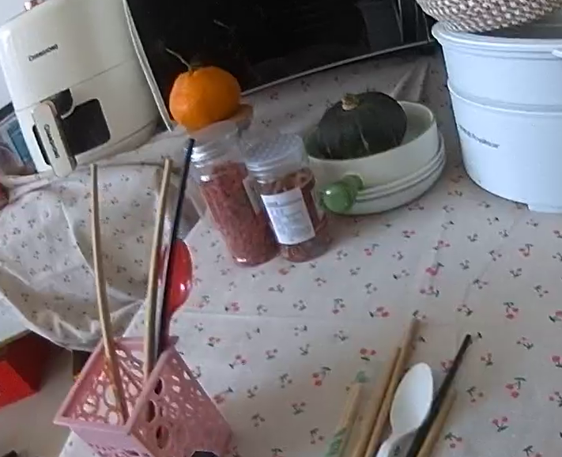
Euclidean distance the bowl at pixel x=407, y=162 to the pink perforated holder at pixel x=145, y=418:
34.2cm
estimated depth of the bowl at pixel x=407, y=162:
47.7cm
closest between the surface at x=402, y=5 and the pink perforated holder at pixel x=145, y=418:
the pink perforated holder at pixel x=145, y=418
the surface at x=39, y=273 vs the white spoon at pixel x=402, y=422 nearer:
the white spoon at pixel x=402, y=422
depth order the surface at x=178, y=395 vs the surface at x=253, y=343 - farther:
the surface at x=253, y=343
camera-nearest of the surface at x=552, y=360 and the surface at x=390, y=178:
the surface at x=552, y=360
